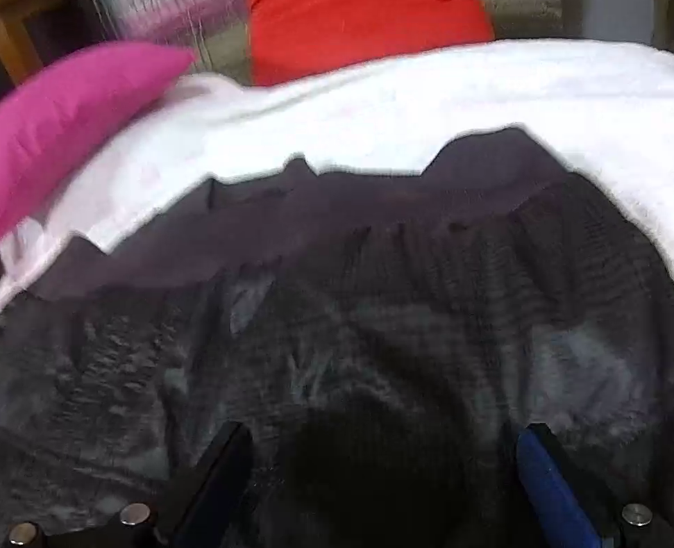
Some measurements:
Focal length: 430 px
Operator: Estimate the camera's range to the spot at pixel (x=579, y=124). Use centimeters.
Robot: 29.1cm.
Operator: Given the spot at pixel (x=650, y=369) and the spot at pixel (x=29, y=412), return the one farther from the camera.
Robot: The spot at pixel (x=29, y=412).
Operator: The spot at pixel (x=502, y=499) vs the spot at pixel (x=45, y=245): is the first one nearer the camera?
Robot: Yes.
